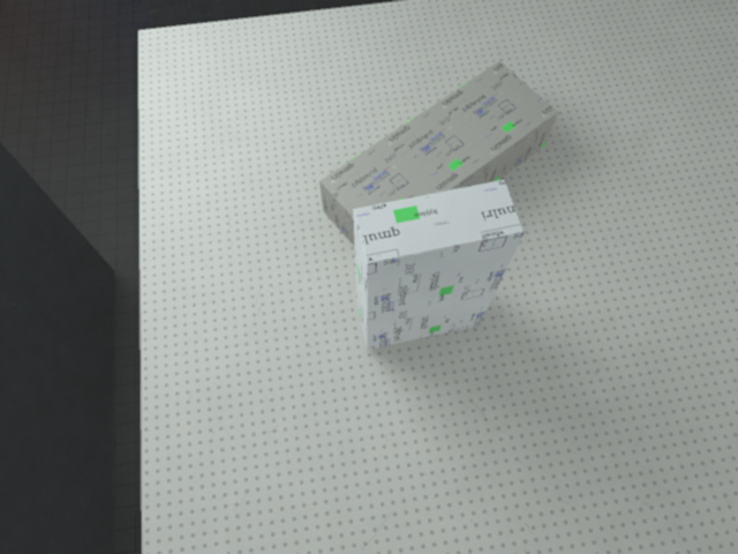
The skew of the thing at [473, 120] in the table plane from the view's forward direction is 51 degrees.
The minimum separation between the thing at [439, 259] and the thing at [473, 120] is 34 mm.
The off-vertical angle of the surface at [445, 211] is 90 degrees.
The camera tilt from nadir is 24 degrees.
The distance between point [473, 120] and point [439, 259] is 238 mm.
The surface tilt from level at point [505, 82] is 0 degrees.
